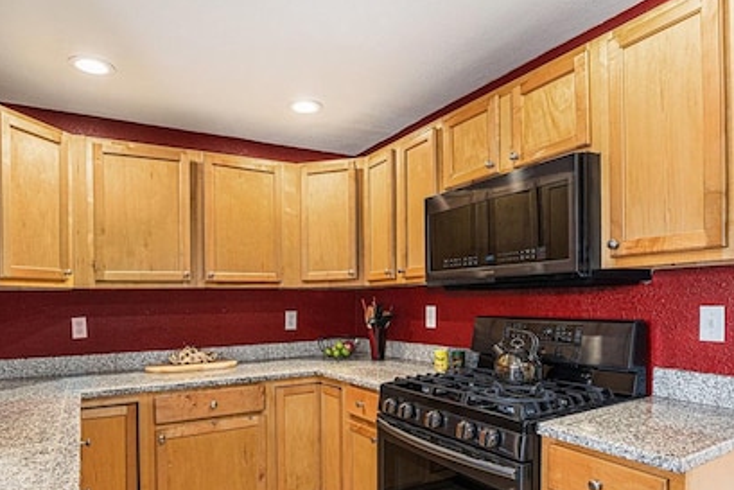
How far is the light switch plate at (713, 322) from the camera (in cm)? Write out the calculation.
Opposite edges: (711, 305), (711, 342)
Physical size ~ 13.5 cm
Size in pixels = 342 - 305 = 37 px
Focal length ~ 510 px
Distance = focal length * physical size / size in pixels = 510 * 13.5 / 37 = 186.1 cm
